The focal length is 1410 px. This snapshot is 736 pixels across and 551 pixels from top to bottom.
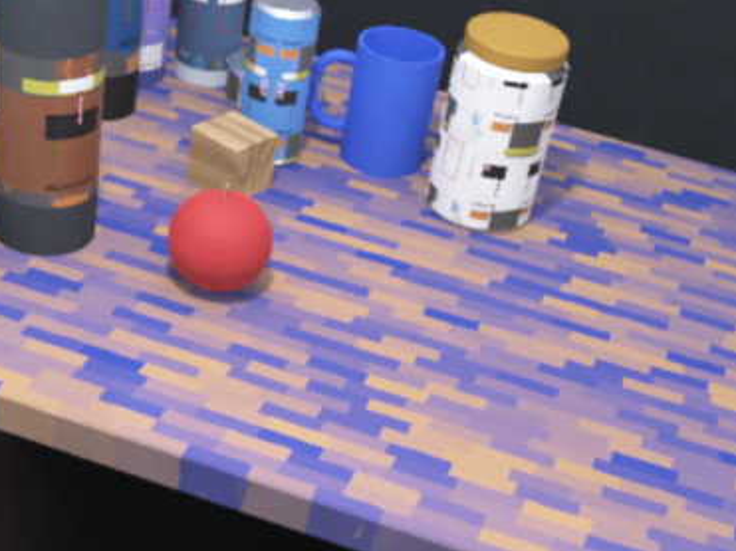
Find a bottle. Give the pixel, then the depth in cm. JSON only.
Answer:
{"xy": [48, 56], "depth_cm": 92.2}

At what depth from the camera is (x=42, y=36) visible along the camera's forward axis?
0.91 m

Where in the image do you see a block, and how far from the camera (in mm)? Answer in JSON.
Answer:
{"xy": [231, 155], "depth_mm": 1085}

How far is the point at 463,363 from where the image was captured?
976mm

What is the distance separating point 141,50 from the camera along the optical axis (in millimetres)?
1235

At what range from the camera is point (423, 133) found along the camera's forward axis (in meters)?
1.18

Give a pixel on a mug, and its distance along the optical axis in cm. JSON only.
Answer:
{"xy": [383, 100], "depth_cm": 114.8}

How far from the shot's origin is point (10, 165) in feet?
3.17

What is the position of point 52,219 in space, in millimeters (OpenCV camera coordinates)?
(-221, -40, 988)

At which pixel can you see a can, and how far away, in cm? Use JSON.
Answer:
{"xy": [280, 66], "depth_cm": 111.6}

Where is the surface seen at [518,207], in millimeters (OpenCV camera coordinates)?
(118, -53, 1127)

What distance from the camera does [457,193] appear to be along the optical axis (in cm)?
111.8

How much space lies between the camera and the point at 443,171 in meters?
1.12

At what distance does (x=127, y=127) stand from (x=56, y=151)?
0.750 ft

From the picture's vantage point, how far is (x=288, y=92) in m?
1.13
